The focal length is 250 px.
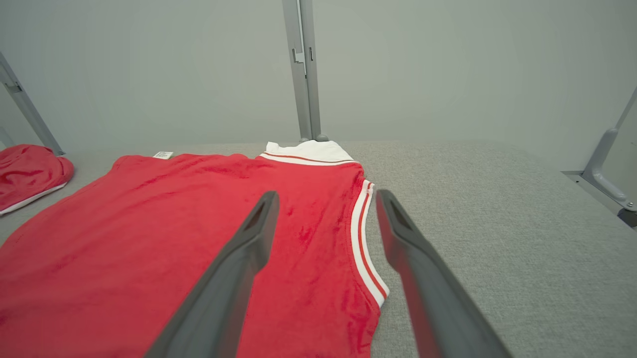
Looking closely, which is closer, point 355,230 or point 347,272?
point 347,272

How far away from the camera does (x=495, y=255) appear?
224mm

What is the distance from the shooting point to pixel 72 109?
794 millimetres

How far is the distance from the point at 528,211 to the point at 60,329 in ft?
1.540

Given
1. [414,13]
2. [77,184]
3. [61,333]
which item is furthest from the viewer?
[414,13]

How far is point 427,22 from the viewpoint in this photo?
1.978ft

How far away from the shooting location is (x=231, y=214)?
27.5 cm

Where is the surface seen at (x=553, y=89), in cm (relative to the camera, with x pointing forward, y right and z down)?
(66.2, 66.2, -24.9)

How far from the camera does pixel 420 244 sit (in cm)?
7.7

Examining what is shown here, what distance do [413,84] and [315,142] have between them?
16.30 inches

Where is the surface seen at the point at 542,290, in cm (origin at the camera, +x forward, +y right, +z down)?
(19.5, 18.6, 9.4)

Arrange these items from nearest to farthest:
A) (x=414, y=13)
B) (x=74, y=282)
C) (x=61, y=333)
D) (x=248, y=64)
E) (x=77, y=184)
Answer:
(x=61, y=333)
(x=74, y=282)
(x=77, y=184)
(x=414, y=13)
(x=248, y=64)

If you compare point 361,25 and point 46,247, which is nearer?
point 46,247

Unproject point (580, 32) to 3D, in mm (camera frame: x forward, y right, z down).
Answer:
(583, 670, -372)

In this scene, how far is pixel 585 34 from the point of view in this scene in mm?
584

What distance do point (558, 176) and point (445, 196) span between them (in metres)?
0.185

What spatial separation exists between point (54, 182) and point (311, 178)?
1.359ft

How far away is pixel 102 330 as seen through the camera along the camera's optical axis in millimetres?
187

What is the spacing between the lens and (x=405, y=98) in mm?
707

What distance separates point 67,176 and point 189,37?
0.469 m

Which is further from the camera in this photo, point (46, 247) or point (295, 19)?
point (295, 19)

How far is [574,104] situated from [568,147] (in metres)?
0.151

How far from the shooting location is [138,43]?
26.32 inches
